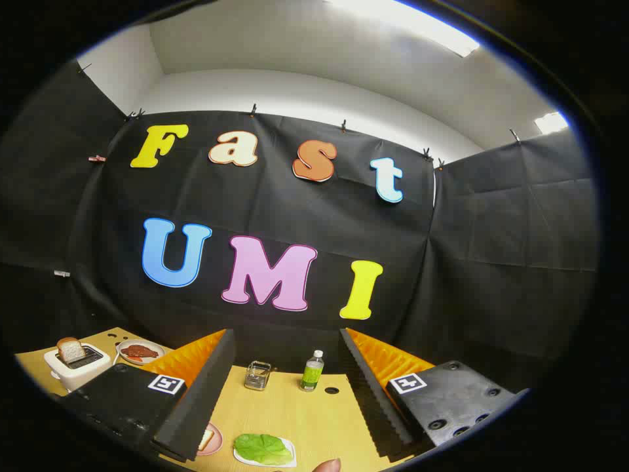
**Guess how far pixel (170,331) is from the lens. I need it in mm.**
693 mm

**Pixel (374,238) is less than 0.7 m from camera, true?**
No

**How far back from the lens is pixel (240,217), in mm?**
866 mm

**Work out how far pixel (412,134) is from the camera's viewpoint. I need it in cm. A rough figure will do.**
139 cm

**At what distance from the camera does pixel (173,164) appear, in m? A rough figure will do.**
0.84 m

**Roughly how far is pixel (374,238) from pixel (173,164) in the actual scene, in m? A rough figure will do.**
1.07 m

